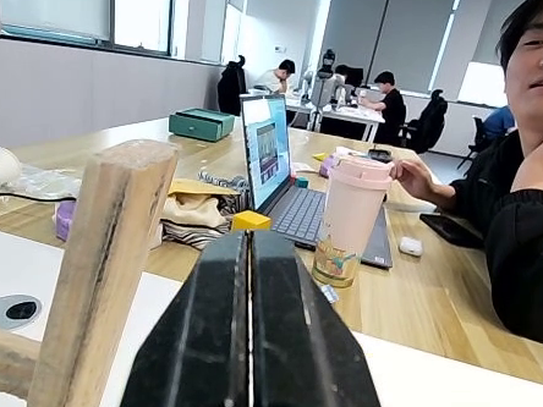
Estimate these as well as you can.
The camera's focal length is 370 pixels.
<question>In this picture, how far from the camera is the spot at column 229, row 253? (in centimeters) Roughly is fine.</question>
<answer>8</answer>
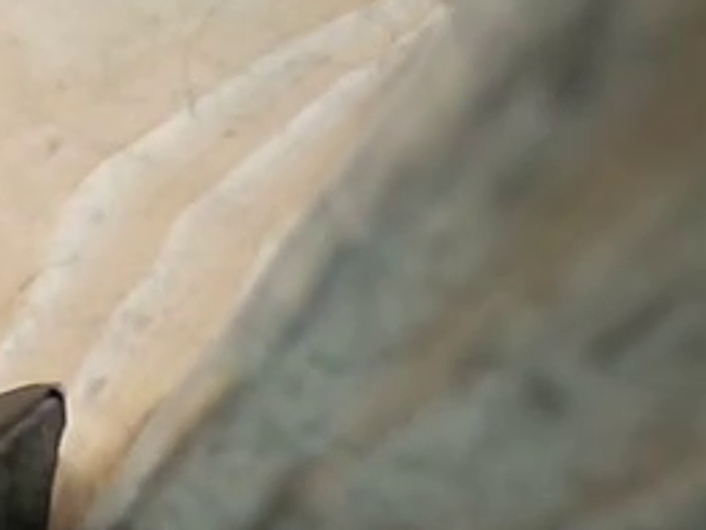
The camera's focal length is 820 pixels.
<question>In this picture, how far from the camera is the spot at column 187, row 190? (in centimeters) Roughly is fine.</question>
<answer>14</answer>
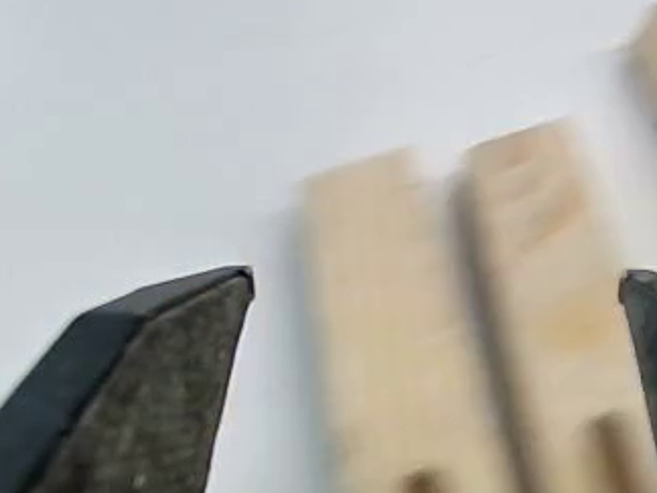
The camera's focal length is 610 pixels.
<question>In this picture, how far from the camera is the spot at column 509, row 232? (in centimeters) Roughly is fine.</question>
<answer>18</answer>
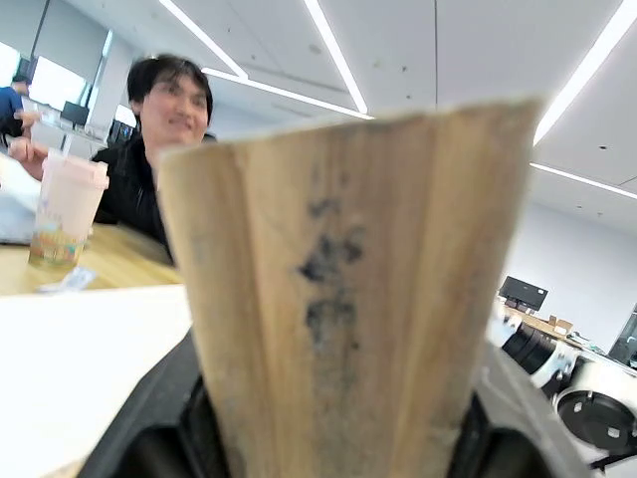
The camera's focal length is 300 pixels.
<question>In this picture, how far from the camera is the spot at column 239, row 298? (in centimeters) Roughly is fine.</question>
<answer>5</answer>
